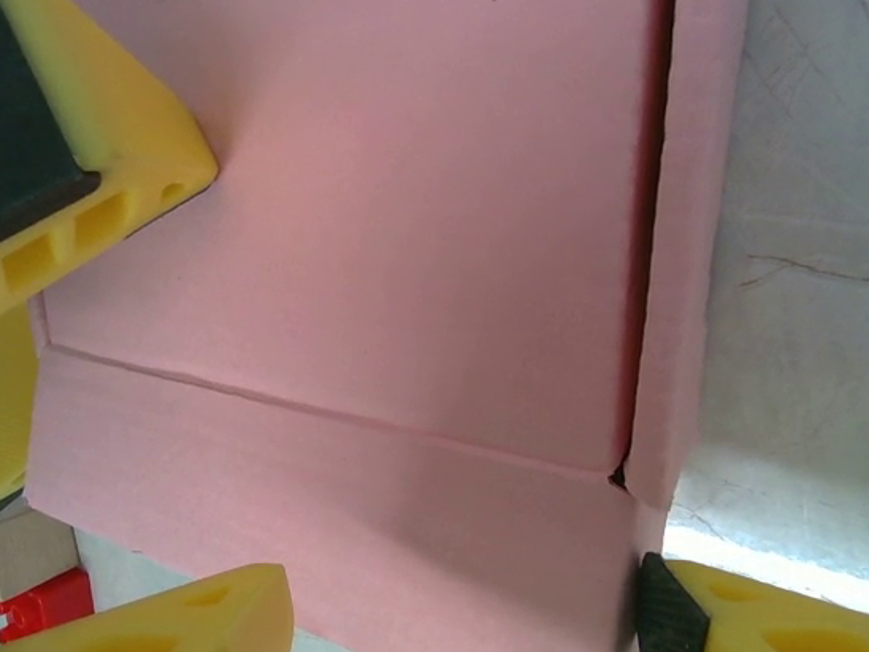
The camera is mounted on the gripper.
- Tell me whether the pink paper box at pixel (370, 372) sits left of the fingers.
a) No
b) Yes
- b) Yes
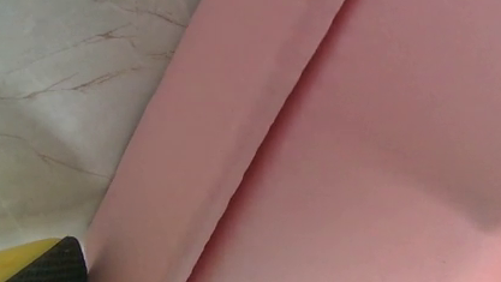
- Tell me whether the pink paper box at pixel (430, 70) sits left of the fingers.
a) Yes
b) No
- b) No
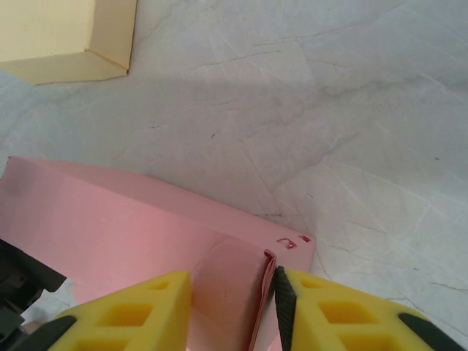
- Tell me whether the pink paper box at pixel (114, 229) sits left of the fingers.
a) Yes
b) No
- a) Yes
